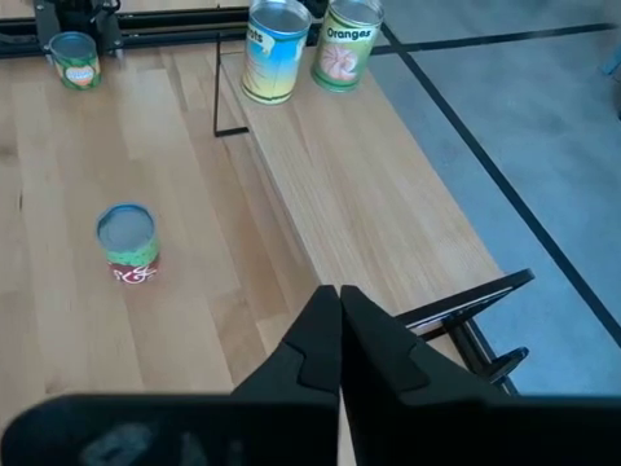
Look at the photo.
From the camera's viewpoint, the farther of the green-labelled can near (73, 44) and the green can near (346, 56) is the green-labelled can.
The width across the green-labelled can near (73, 44) works out to 6.2cm.
Measured from the camera, the cylindrical silver-topped can near (276, 27) is 43.4cm away.
The actual length of the green-labelled can near (73, 44) is close to 8.7cm.
